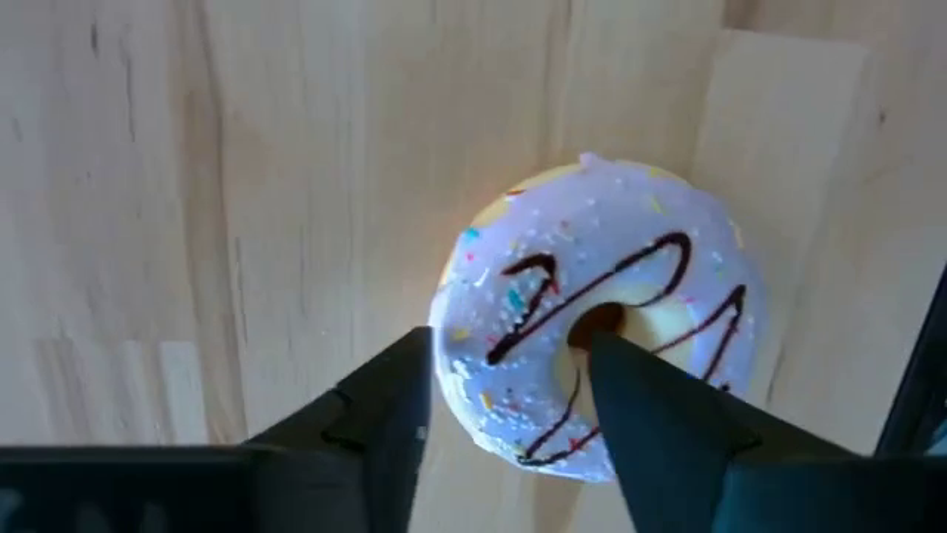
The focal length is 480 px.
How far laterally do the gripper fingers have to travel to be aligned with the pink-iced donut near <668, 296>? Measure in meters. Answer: Roughly 0.035 m right for the pink-iced donut near <668, 296>.
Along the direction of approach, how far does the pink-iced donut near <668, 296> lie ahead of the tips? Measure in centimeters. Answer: Still 0.7 cm.
